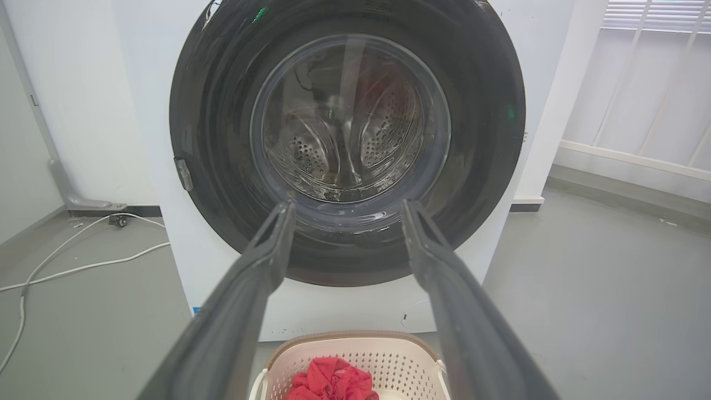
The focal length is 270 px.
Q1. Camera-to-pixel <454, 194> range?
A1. About 44.1 centimeters

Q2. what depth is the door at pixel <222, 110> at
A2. About 36.7 centimeters

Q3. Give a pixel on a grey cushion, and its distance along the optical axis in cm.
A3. Grey cushion not visible

